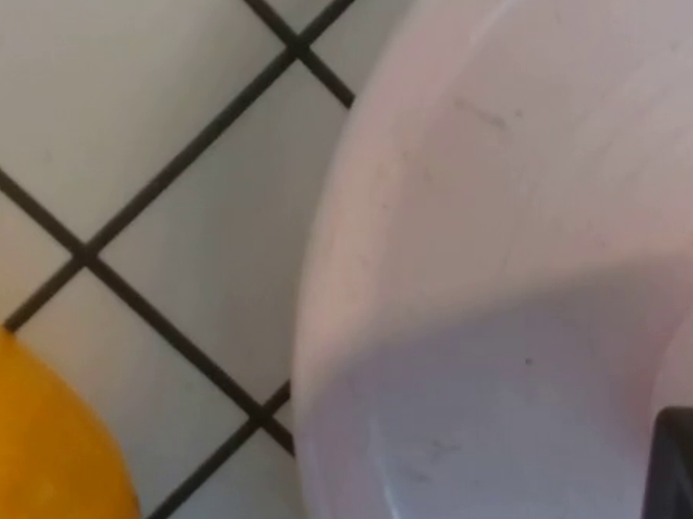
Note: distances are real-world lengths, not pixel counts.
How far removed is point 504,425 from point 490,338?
0.017m

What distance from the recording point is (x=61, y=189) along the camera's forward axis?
19.1cm

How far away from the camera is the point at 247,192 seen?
0.196 metres

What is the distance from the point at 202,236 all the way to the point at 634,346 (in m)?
0.090

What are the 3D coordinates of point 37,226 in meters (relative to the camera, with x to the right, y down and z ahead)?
(-0.062, -0.007, 0.193)

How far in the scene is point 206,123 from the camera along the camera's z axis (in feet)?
0.634

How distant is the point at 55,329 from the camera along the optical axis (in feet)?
0.644

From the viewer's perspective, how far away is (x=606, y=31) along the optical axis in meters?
0.170

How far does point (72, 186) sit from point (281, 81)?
0.154 feet

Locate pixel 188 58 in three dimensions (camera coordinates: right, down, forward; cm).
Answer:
(-3.2, -4.1, 19.1)

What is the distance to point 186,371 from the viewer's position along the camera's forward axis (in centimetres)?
20.3

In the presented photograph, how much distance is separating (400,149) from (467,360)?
4.1cm

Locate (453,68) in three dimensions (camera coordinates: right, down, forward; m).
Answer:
(0.019, -0.035, 0.170)

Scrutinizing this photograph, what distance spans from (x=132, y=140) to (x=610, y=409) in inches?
4.25

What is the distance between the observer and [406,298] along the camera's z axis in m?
0.174

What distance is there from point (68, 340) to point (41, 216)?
0.026 meters

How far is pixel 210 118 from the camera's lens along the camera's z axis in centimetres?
19.3

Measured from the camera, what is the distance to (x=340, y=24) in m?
0.192
